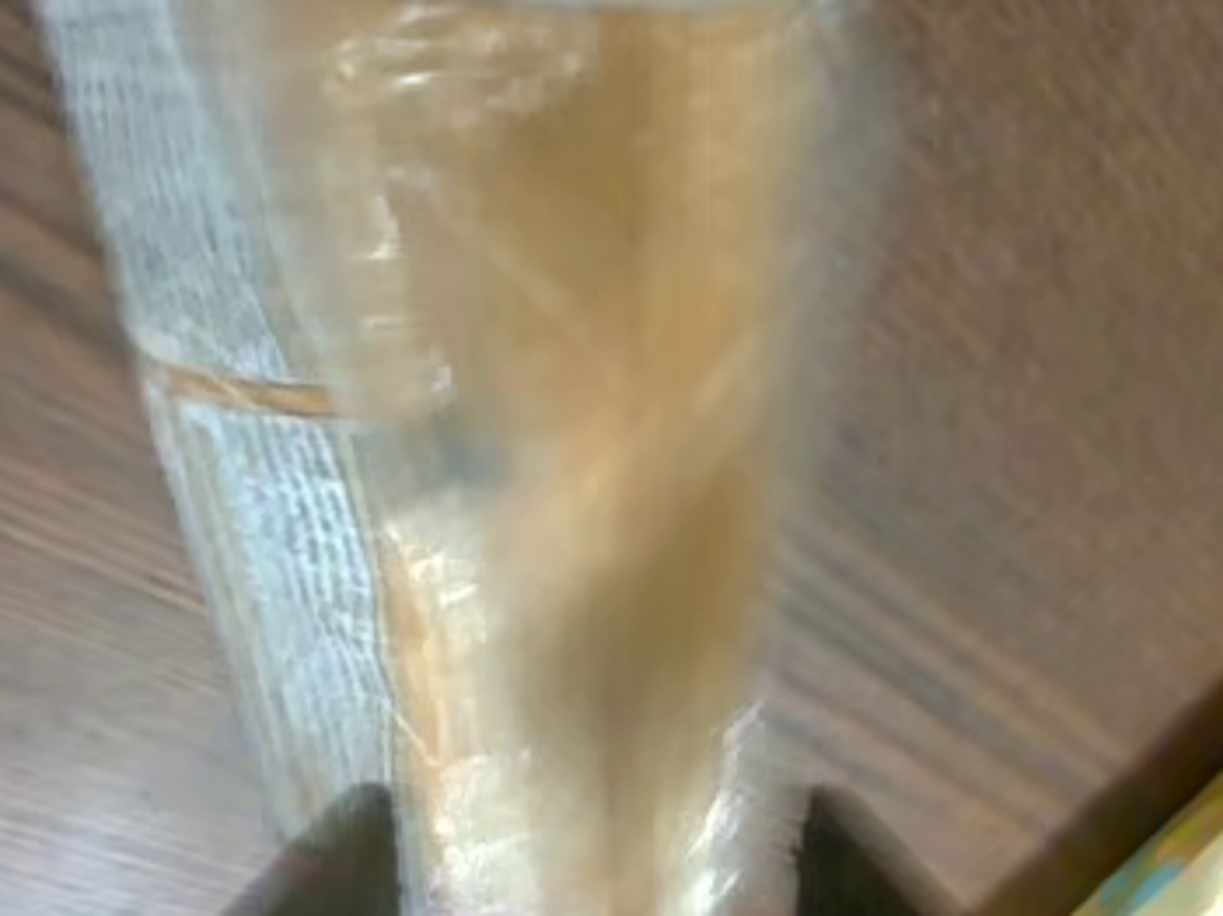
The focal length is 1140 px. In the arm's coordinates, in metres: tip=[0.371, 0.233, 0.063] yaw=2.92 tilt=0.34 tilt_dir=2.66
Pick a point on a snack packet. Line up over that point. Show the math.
Snack packet: at (494, 330)
Where the gripper would land: (432, 468)
Offset right in the image ≈ 0.009 m
Offset up in the image ≈ 0.017 m
Image right, in the arm's axes = (cos(yaw), sin(yaw)) = (cos(2.92), sin(2.92)) = (-0.976, 0.220)
Image up, in the arm's axes = (-sin(yaw), cos(yaw)) = (-0.220, -0.976)
Move = offset right × image right + offset up × image up = 0.009 × (-0.976, 0.220) + 0.017 × (-0.220, -0.976) = (-0.013, -0.015) m
Target = tip + move = (0.371, 0.233) + (-0.013, -0.015) = (0.358, 0.218) m
Length of the move = √((-0.013)² + (-0.015)²) = 0.01985 m
Lined up before moving (within 0.02 m)? 0.01985 < 0.02, so yes
